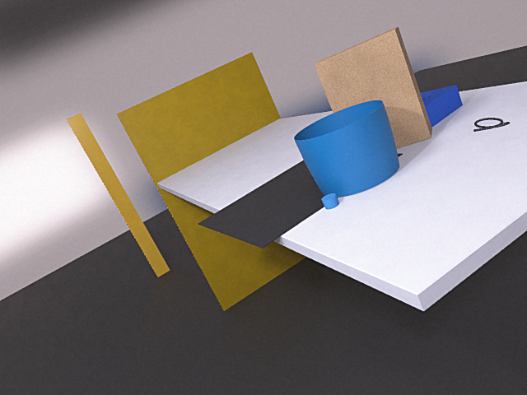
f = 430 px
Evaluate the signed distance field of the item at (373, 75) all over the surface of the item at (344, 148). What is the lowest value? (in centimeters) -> 3.5 centimetres
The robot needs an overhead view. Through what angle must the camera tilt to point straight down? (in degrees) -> 74 deg
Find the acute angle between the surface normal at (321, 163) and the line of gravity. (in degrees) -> 86 deg
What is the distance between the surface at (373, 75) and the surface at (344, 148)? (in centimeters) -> 24.8 centimetres
